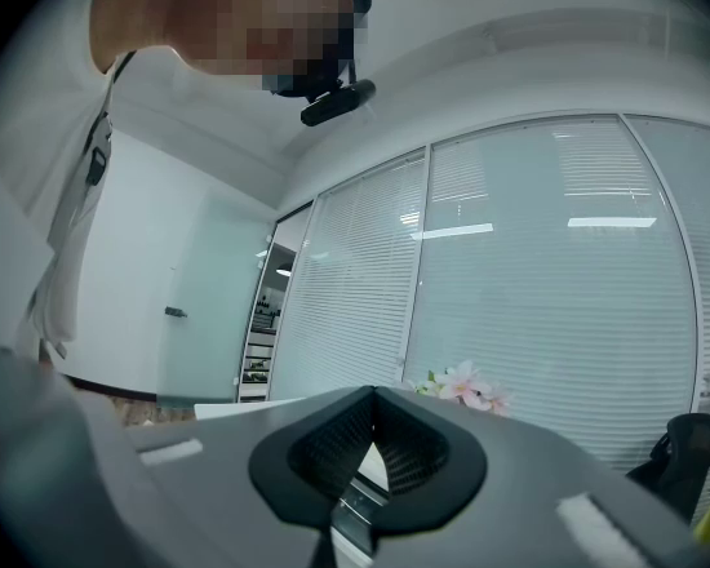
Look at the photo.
In this image, is point x=451, y=118 over 50cm away from the camera?
=> Yes
How far off is point x=452, y=327 from whoever took this picture (cm)?
=> About 64.7cm
Distance of point x=251, y=385 from the lens (cm)?
=> About 227.6cm
For this photo, is point x=409, y=214 or point x=327, y=146 closer to the camera?
=> Point x=409, y=214
In this image, which is closer: point x=527, y=376 or point x=293, y=417?
=> Point x=293, y=417
